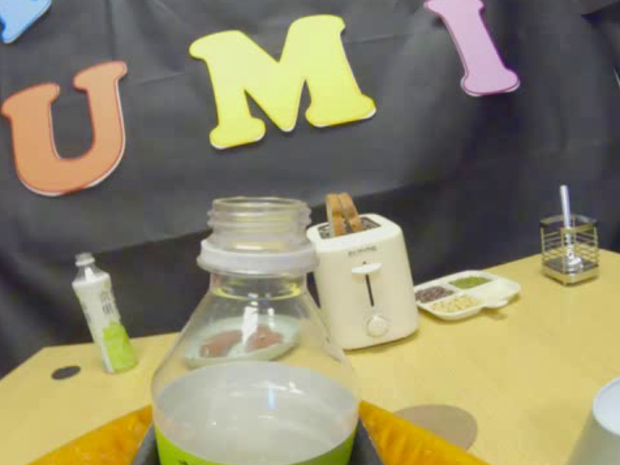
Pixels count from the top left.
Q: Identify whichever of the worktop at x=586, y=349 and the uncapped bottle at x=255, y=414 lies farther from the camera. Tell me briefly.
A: Farther: the worktop
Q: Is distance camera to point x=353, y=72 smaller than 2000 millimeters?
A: yes
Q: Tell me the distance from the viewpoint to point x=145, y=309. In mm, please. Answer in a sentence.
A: Point x=145, y=309 sits about 806 millimeters away.
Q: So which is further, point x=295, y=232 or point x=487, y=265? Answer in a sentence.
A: That would be point x=487, y=265.
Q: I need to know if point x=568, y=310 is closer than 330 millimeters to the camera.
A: no
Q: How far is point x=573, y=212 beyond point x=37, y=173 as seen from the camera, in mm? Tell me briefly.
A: By about 120 millimeters.
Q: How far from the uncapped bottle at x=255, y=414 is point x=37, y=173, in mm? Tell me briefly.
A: About 899 millimeters apart.
